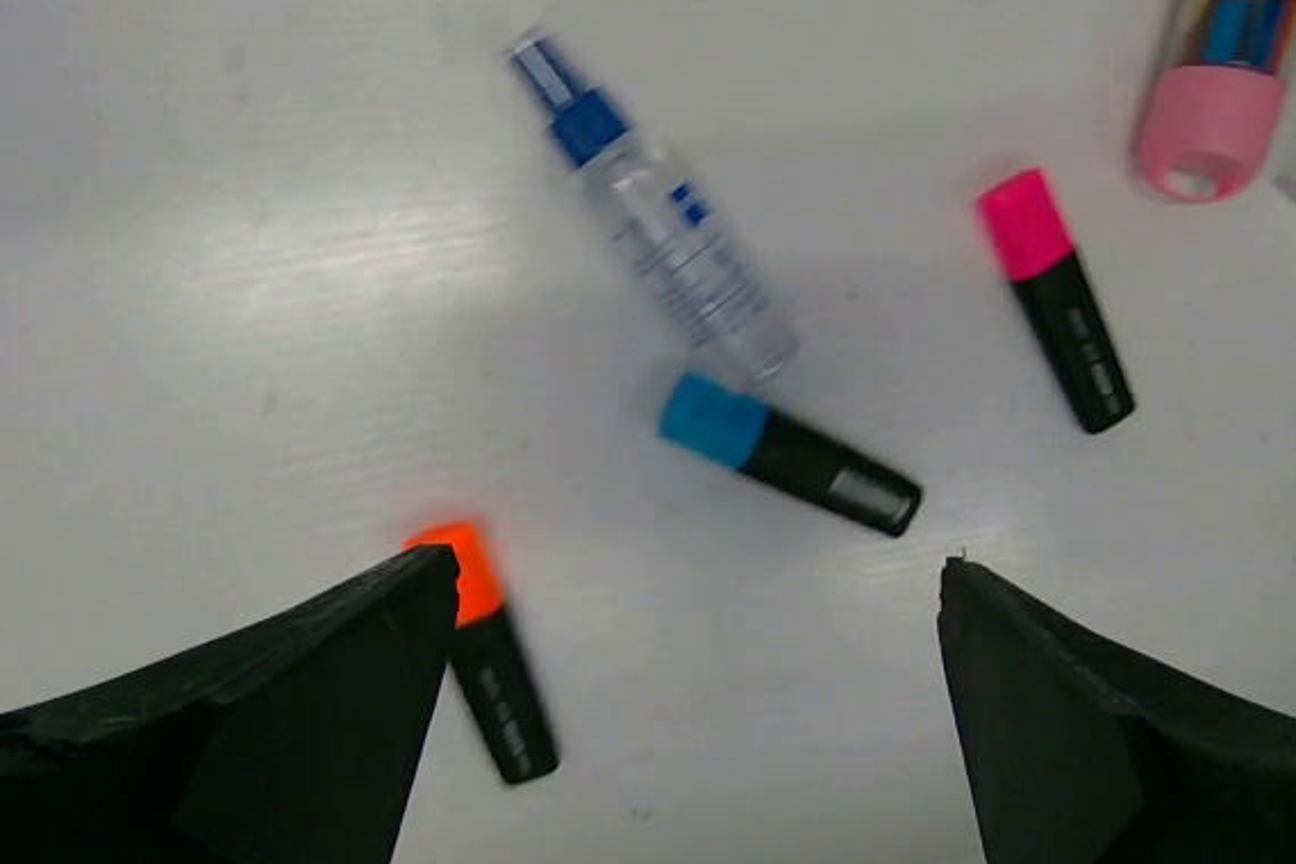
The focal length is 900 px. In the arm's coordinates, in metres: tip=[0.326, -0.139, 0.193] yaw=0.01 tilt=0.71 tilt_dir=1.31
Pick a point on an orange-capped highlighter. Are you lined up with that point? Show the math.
Orange-capped highlighter: at (487, 658)
Going straight down, the gripper lands at: (603, 419)
Gap right in the image ≈ -0.045 m
Gap up in the image ≈ -0.085 m
Image right, in the arm's axes = (cos(yaw), sin(yaw)) = (cos(0.01), sin(0.01)) = (1.000, 0.010)
Image up, in the arm's axes = (-sin(yaw), cos(yaw)) = (-0.010, 1.000)
Move = gap right × image right + gap up × image up = -0.045 × (1.000, 0.010) + (-0.085) × (-0.010, 1.000) = (-0.044, -0.085) m
Target = tip + move = (0.326, -0.139) + (-0.044, -0.085) = (0.282, -0.224) m
Length of the move = √((-0.044)² + (-0.085)²) = 0.096 m
Lined up (within 0.02 m)? 0.096 ≥ 0.02, so no
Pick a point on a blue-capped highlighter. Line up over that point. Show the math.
Blue-capped highlighter: at (715, 421)
Going straight down, the gripper lands at: (603, 419)
Gap right in the image ≈ 0.038 m
Gap up in the image ≈ 0.000 m
Image right, in the arm's axes = (cos(yaw), sin(yaw)) = (cos(0.01), sin(0.01)) = (1.000, 0.010)
Image up, in the arm's axes = (-sin(yaw), cos(yaw)) = (-0.010, 1.000)
Move = gap right × image right + gap up × image up = 0.038 × (1.000, 0.010) + 0.000 × (-0.010, 1.000) = (0.038, 0.000) m
Target = tip + move = (0.326, -0.139) + (0.038, 0.000) = (0.364, -0.139) m
Length of the move = √(0.038² + 0.000²) = 0.038 m
Lined up before the move (within 0.02 m)? 0.038 ≥ 0.02, so no
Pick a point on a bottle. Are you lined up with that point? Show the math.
Bottle: at (665, 228)
Going straight down, the gripper lands at: (603, 419)
Gap right in the image ≈ 0.019 m
Gap up in the image ≈ 0.065 m
Image right, in the arm's axes = (cos(yaw), sin(yaw)) = (cos(0.01), sin(0.01)) = (1.000, 0.010)
Image up, in the arm's axes = (-sin(yaw), cos(yaw)) = (-0.010, 1.000)
Move = gap right × image right + gap up × image up = 0.019 × (1.000, 0.010) + 0.065 × (-0.010, 1.000) = (0.018, 0.065) m
Target = tip + move = (0.326, -0.139) + (0.018, 0.065) = (0.344, -0.074) m
Length of the move = √(0.018² + 0.065²) = 0.067 m
Lined up (within 0.02 m)? 0.067 ≥ 0.02, so no
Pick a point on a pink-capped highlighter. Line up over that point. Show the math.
Pink-capped highlighter: at (1028, 228)
Going straight down, the gripper lands at: (603, 419)
Gap right in the image ≈ 0.153 m
Gap up in the image ≈ 0.067 m
Image right, in the arm's axes = (cos(yaw), sin(yaw)) = (cos(0.01), sin(0.01)) = (1.000, 0.010)
Image up, in the arm's axes = (-sin(yaw), cos(yaw)) = (-0.010, 1.000)
Move = gap right × image right + gap up × image up = 0.153 × (1.000, 0.010) + 0.067 × (-0.010, 1.000) = (0.152, 0.069) m
Target = tip + move = (0.326, -0.139) + (0.152, 0.069) = (0.478, -0.070) m
Length of the move = √(0.152² + 0.069²) = 0.167 m
Lined up before the move (within 0.02 m)? 0.167 ≥ 0.02, so no
